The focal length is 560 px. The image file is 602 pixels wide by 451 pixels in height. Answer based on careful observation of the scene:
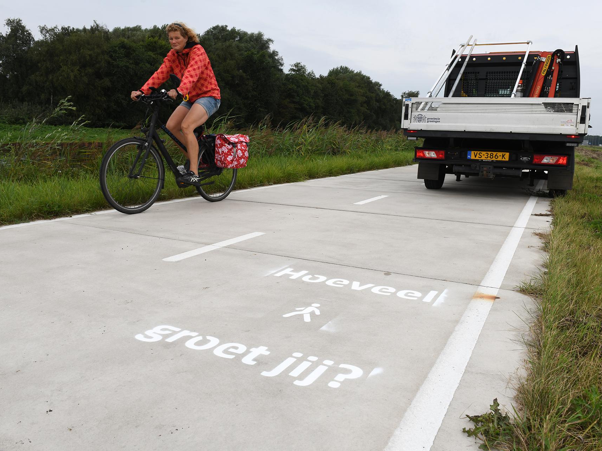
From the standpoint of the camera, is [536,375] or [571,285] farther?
[571,285]

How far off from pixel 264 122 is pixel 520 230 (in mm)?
9747

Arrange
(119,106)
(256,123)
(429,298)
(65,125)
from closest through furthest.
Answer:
(429,298)
(65,125)
(256,123)
(119,106)

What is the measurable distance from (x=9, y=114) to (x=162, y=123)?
754 inches

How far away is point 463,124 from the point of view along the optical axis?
31.1 feet

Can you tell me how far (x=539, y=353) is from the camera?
2.74 metres

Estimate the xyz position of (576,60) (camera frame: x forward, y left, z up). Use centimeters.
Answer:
(1106, -546, 327)

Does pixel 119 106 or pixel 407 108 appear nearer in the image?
pixel 407 108

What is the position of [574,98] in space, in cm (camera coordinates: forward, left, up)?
(877, -430, 200)

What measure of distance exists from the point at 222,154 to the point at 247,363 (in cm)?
516

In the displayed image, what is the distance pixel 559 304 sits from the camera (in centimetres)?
336

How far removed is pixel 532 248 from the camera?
5.35m

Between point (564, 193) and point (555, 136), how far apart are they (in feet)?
4.55

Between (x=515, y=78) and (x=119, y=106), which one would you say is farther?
(x=119, y=106)

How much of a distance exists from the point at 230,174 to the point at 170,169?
5.71 feet

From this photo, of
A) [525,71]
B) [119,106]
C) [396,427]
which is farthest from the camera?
[119,106]

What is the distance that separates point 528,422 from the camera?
2098 millimetres

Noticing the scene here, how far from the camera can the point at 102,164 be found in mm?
6217

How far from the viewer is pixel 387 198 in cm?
890

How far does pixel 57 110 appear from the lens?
7946 millimetres

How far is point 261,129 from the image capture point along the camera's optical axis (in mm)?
14536

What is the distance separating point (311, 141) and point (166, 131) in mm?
9473

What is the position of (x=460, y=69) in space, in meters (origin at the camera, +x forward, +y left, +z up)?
(11.55, -3.31, 3.22)
